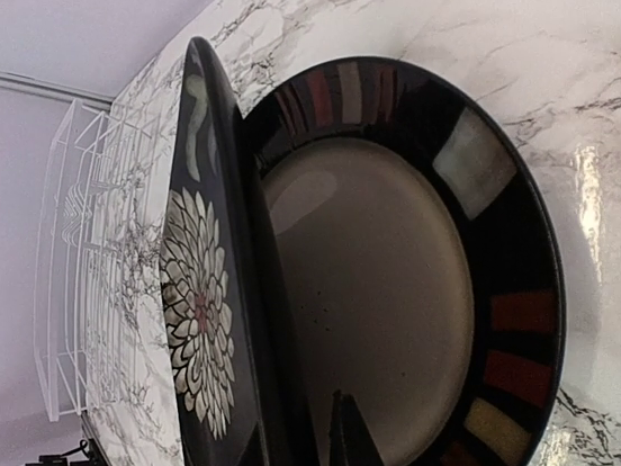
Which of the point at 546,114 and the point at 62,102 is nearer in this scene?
the point at 546,114

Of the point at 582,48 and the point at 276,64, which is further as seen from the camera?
the point at 276,64

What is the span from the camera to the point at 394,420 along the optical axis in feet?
0.445

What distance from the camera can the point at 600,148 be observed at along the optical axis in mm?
119

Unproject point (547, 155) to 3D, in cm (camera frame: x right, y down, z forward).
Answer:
(9.7, -3.0, 13.6)

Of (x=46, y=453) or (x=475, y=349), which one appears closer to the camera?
(x=475, y=349)

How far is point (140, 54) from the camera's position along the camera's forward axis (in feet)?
1.911

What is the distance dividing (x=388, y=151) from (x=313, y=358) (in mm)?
98

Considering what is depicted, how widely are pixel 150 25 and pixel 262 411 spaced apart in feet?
1.935

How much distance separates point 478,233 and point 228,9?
1.208 ft

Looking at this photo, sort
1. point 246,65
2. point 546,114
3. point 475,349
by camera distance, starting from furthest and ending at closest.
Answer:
point 246,65, point 546,114, point 475,349

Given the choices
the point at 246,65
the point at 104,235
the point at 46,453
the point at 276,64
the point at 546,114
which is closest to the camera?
the point at 546,114

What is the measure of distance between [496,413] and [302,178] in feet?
0.449

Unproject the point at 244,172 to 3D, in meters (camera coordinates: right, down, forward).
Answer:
(-0.016, -0.014, 0.090)

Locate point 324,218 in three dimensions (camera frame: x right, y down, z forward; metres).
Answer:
(0.006, -0.006, 0.178)

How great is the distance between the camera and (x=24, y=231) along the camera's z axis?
67.1 centimetres

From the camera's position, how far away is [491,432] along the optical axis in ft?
0.317

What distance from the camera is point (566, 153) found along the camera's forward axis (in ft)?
0.426

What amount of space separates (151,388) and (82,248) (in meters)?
0.480

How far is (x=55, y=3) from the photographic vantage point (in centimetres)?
40.4

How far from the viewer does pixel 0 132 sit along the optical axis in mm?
626

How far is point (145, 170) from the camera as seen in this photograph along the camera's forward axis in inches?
18.88

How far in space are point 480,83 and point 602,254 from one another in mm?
93
